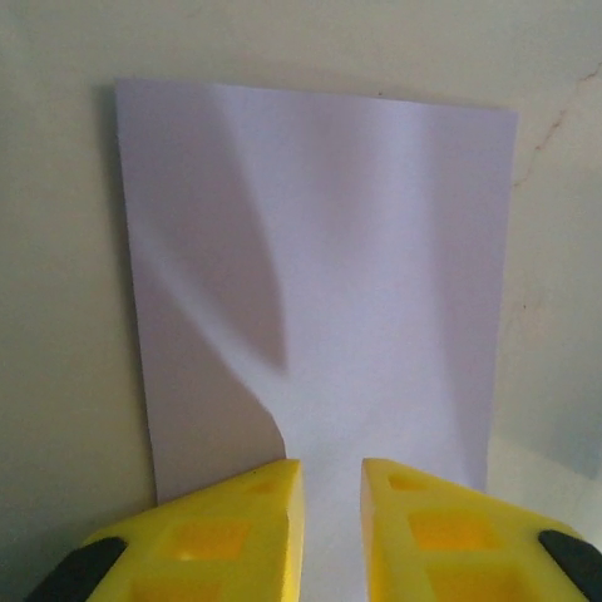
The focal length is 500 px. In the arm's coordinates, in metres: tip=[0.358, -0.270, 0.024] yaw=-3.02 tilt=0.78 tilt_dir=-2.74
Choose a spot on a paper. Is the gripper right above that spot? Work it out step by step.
Paper: pixel (316, 235)
Spot straight below the gripper: (312, 473)
Gap right in the picture ≈ 0.002 m
Gap up in the picture ≈ 0.046 m
Picture right, in the arm's axes = (cos(yaw), sin(yaw)) = (cos(-3.02), sin(-3.02)) = (-0.993, -0.121)
Picture up, in the arm's axes = (-sin(yaw), cos(yaw)) = (0.121, -0.993)
Move = gap right × picture right + gap up × picture up = 0.002 × (-0.993, -0.121) + 0.046 × (0.121, -0.993) = (0.004, -0.046) m
New position = tip + move = (0.358, -0.270) + (0.004, -0.046) = (0.362, -0.316) m
Distance to move = √(0.004² + (-0.046)²) = 0.046 m
Lined up (within 0.02 m)? 0.046 ≥ 0.02, so no
